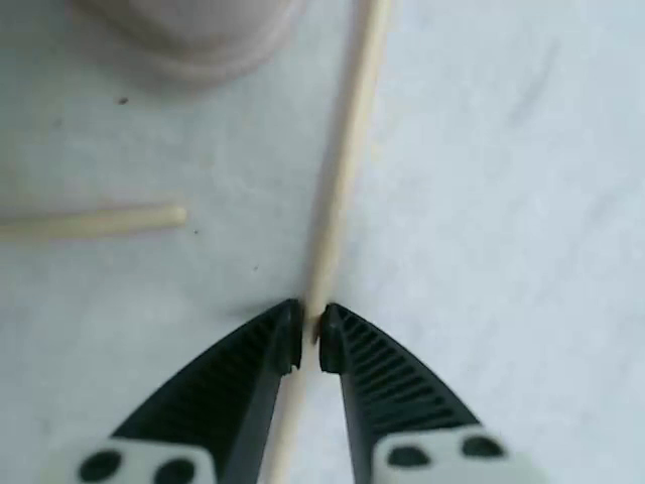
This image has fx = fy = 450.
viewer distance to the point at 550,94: 115 mm
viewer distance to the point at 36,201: 119 mm
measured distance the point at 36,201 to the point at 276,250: 63 mm
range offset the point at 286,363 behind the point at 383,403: 28 mm
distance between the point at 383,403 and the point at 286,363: 36 mm
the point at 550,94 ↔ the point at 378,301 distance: 73 mm
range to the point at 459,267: 134 mm
